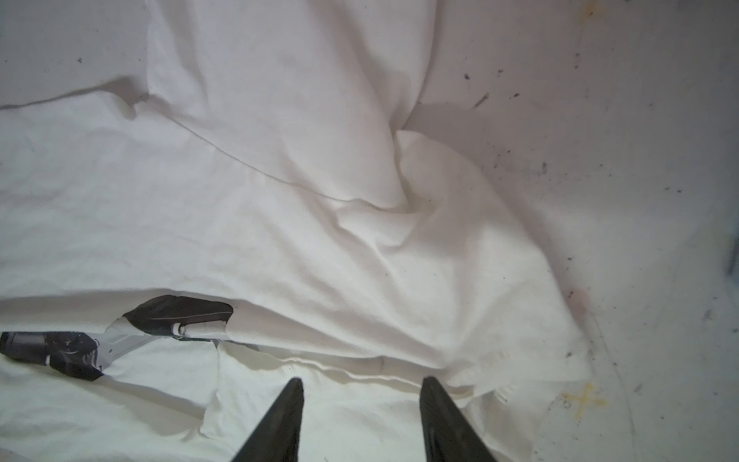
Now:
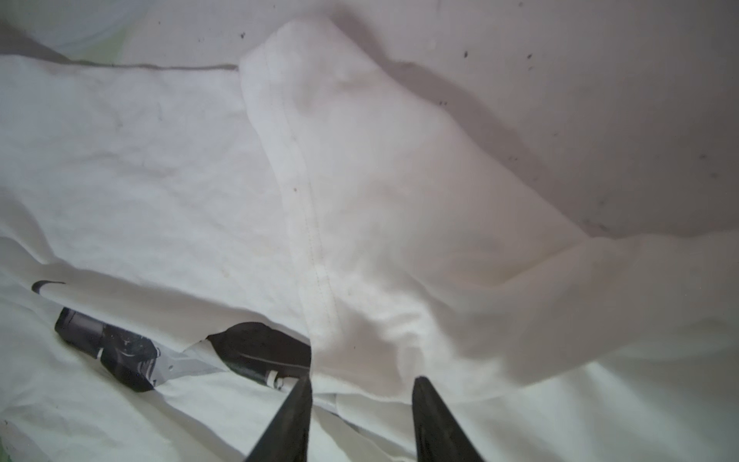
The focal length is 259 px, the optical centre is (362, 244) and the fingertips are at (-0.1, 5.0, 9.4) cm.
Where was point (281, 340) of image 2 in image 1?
[184, 302]
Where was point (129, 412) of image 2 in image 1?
[85, 396]
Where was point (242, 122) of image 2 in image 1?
[101, 137]
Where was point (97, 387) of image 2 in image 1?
[51, 385]
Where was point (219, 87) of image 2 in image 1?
[72, 113]
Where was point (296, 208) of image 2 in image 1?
[166, 196]
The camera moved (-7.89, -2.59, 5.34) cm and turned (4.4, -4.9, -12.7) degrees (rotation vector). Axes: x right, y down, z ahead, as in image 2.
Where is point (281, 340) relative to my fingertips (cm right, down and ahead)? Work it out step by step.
Same point in image 1: (184, 302)
Lens distortion: small
Corrected for the turn = (184, 302) rotated by (-4.4, 4.9, 12.7) degrees = (203, 282)
Disparity in x = 203 − 281 = -78 px
Pixels from centre = 203 − 362 = -159 px
Depth = (focal length × move right − pixels from centre × move ahead) / disparity = (259 × (-7.89) − (-159) × 5.34) / (-78) = (-2043.51 − (-849.06)) / (-78) = -1194.45 / (-78) = 15.3 cm
Right of the camera ≈ -4.8 cm
Down from the camera ≈ 5.3 cm
Offset = (right, down, depth) − fingertips = (-4.8, 5.3, 15.3) − (-0.1, 5.0, 9.4) = (-4.7, 0.3, 5.9) cm
Between the fingers? no
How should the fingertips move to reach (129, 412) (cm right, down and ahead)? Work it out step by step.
Same point in image 1: (85, 396)
Lens distortion: small
Corrected for the turn = (85, 396) rotated by (-4.4, 4.9, 12.7) degrees = (93, 348)
Disparity in y = 348 − 412 = -64 px
Pixels from centre = 348 − 244 = 104 px
Depth = (focal length × move down − pixels from centre × move ahead) / disparity = (259 × (-2.59) − 104 × 5.34) / (-64) = (-670.81 − 555.36) / (-64) = -1226.17 / (-64) = 19.2 cm
Right of the camera ≈ -17.3 cm
Down from the camera ≈ 11.7 cm
Offset = (right, down, depth) − fingertips = (-17.3, 11.7, 19.2) − (-0.1, 5.0, 9.4) = (-17.2, 6.7, 9.8) cm
Between the fingers? no
